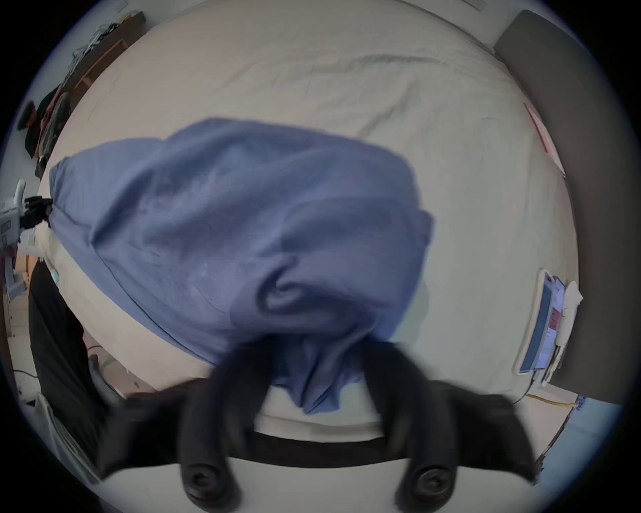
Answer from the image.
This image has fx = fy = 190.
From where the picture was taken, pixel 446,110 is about 16.1 cm away.
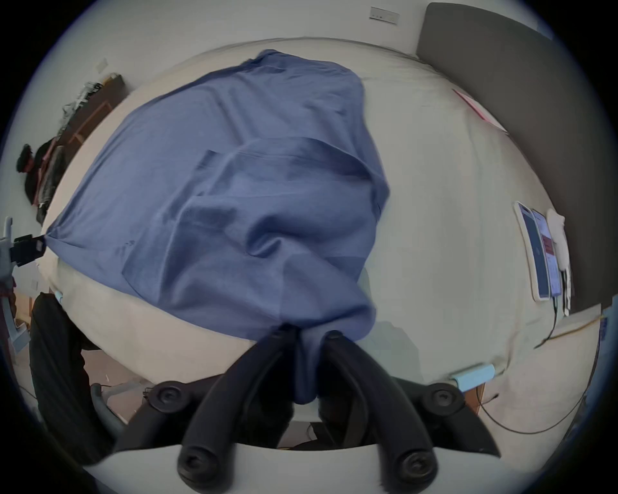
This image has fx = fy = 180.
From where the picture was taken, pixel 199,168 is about 17.0 cm away.
